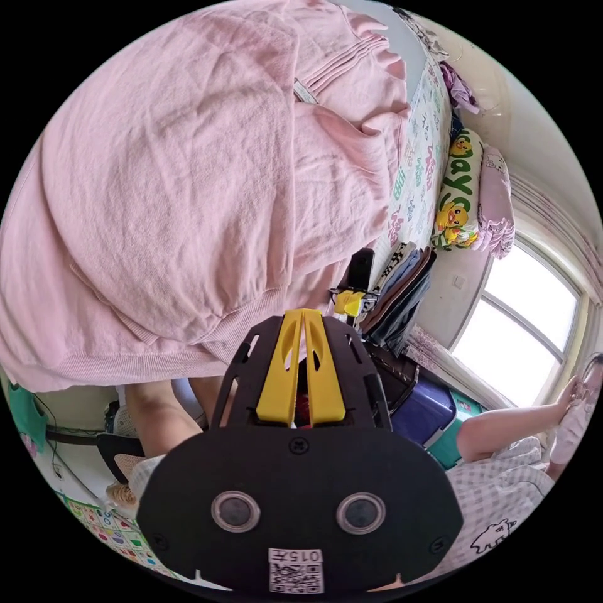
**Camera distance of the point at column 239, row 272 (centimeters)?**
approx. 17.4 centimeters

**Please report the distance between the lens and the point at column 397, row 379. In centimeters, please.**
approx. 99.1 centimeters

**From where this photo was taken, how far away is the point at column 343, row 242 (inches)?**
approx. 11.0 inches

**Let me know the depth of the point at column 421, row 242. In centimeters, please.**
approx. 87.4 centimeters

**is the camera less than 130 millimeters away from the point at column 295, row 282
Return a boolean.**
false

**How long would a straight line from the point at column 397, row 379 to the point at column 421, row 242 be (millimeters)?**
approx. 865 millimeters

